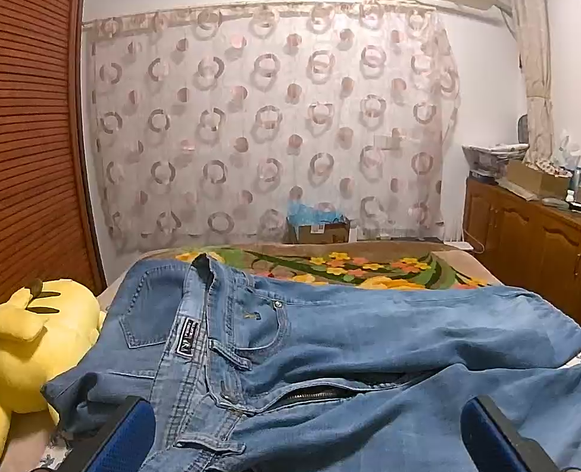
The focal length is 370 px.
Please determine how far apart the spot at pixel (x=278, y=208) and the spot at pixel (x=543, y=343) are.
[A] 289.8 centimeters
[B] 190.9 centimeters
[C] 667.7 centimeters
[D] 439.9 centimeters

[B] 190.9 centimeters

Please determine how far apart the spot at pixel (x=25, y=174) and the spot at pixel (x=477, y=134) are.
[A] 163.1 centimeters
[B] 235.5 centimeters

[B] 235.5 centimeters

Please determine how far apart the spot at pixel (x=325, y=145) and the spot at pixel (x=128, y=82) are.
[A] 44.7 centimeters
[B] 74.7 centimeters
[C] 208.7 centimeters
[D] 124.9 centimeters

[D] 124.9 centimeters

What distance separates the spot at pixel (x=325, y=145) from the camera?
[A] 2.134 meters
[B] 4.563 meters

[A] 2.134 meters

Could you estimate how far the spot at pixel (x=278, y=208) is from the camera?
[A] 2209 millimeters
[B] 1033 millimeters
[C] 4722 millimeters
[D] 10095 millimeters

[A] 2209 millimeters

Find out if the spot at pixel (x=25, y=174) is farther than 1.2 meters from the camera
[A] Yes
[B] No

[B] No

